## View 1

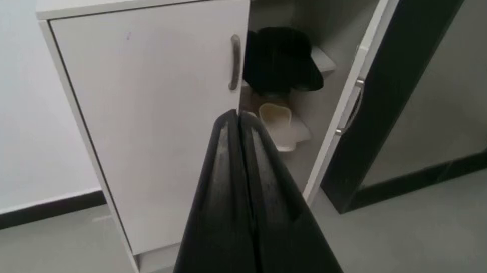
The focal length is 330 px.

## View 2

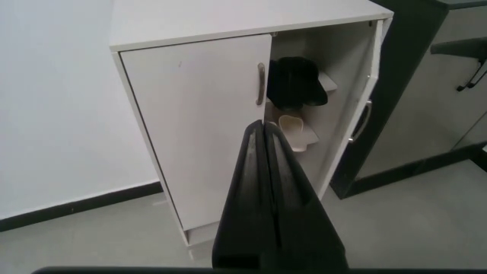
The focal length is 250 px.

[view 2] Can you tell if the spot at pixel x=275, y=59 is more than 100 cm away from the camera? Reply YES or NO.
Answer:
NO.
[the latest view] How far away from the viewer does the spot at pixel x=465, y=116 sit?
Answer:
Approximately 93.4 cm.
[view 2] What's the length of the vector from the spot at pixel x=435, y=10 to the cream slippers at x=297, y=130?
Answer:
Best guess: 44.8 cm.
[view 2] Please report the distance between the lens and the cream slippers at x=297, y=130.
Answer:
About 82.7 cm from the camera.
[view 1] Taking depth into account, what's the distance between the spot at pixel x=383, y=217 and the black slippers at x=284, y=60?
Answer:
Around 73.4 cm.
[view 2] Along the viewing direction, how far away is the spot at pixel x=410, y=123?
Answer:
Its depth is about 79.8 cm.
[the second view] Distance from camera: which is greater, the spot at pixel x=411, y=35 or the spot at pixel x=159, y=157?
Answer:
That would be the spot at pixel x=411, y=35.
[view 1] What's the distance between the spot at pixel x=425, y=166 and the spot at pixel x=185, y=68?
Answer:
About 93.2 cm.
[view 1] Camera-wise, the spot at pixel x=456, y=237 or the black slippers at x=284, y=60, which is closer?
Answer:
The black slippers at x=284, y=60, I think.
